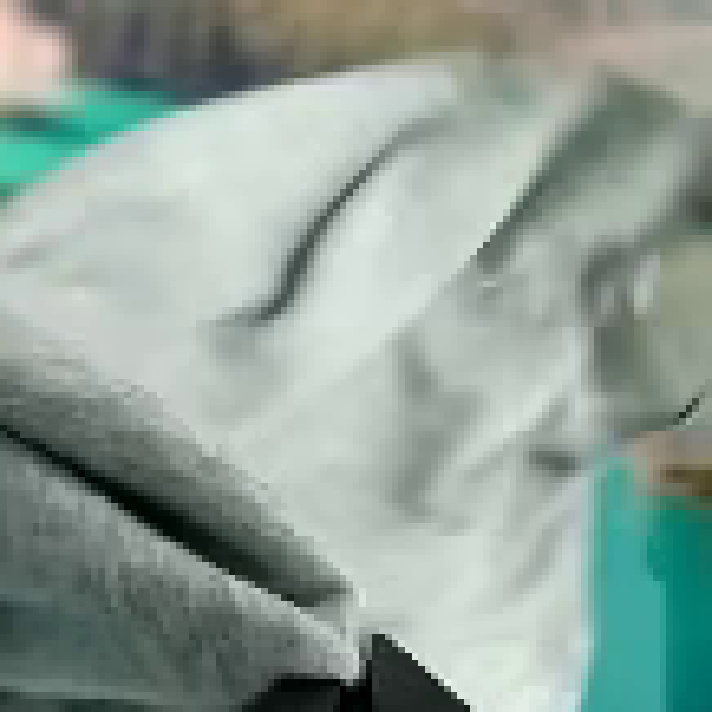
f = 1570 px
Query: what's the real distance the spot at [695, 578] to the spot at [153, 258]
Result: Approx. 0.408 m
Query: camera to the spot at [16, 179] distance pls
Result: Approx. 0.381 m
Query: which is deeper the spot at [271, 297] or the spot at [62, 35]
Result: The spot at [271, 297]
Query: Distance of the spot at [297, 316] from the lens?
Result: Approx. 0.468 m
